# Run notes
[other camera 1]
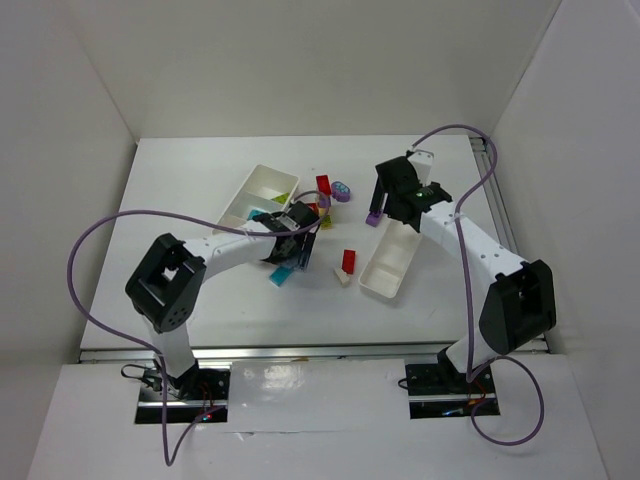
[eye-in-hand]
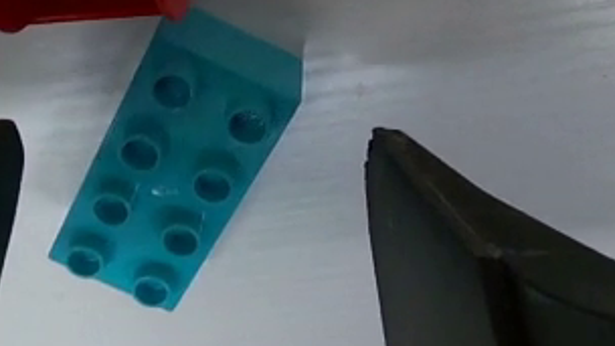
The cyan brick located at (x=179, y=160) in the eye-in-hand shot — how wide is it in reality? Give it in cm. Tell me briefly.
My estimate is 3.1 cm.
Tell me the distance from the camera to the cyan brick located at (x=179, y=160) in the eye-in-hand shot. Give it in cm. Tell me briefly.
Its depth is about 16.2 cm.
